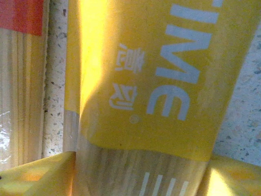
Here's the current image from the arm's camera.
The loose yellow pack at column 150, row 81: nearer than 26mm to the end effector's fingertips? Nope
